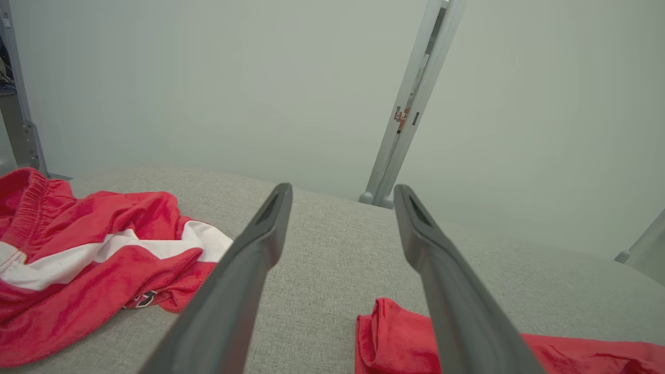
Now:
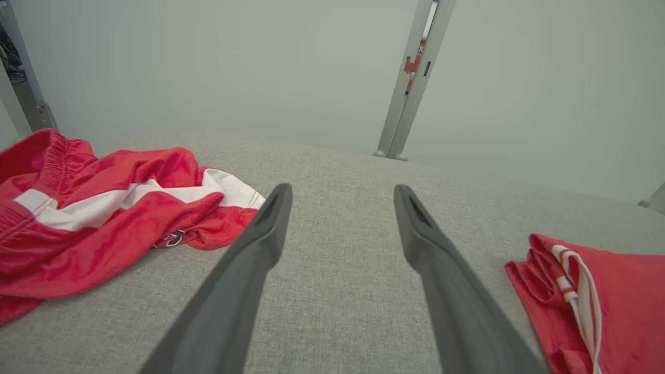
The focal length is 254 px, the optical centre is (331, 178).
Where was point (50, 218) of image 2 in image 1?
[15, 275]
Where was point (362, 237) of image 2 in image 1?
[344, 301]
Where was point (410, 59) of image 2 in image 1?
[400, 109]
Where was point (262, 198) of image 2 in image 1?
hidden
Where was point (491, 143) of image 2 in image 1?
[476, 191]
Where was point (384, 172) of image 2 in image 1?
[370, 223]
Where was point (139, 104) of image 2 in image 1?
[130, 131]
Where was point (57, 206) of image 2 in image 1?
[25, 261]
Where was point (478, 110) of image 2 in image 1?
[464, 159]
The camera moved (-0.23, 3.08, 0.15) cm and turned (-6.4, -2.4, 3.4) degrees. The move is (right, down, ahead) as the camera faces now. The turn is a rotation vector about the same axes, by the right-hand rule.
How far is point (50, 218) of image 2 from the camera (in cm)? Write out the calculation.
In image 1: (15, 275)
Lens distortion: too large to triangulate
Estimated depth: about 16.7 cm
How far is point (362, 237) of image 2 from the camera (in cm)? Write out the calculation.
In image 1: (344, 301)
Lens distortion: small
With the camera's turn undone = (344, 301) rotated by (6.4, 2.4, -3.4) degrees = (360, 267)
Shift in y = 267 - 237 = 30 px
Pixels from centre = 267 - 178 = 89 px
Depth = (focal length * move down - pixels from centre * move ahead) / shift = (254 * 3.08 - 89 * 0.15) / 30 = (782.32 - 13.35) / 30 = 768.97 / 30 = 25.6 cm
